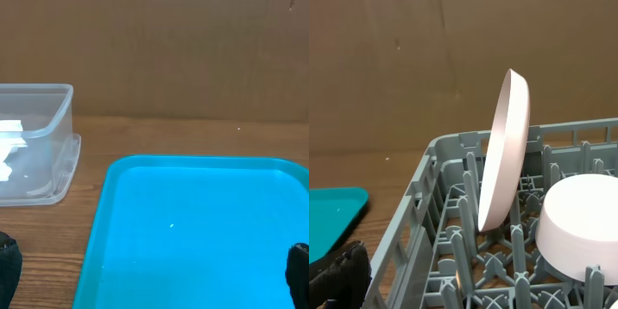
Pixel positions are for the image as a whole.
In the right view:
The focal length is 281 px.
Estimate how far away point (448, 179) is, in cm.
44.9
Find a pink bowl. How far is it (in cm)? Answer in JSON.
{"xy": [597, 225], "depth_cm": 24.0}
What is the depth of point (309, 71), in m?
0.60
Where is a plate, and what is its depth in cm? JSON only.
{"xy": [506, 147], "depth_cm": 24.1}
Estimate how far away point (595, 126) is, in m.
0.42
